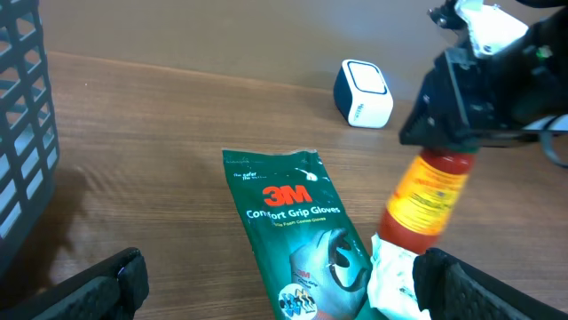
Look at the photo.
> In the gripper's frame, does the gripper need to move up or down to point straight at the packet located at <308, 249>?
down
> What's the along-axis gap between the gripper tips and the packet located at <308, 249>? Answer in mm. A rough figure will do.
about 145 millimetres
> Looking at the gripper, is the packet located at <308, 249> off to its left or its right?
right
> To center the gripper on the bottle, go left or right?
right
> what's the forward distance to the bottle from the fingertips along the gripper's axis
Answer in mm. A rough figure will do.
about 167 millimetres
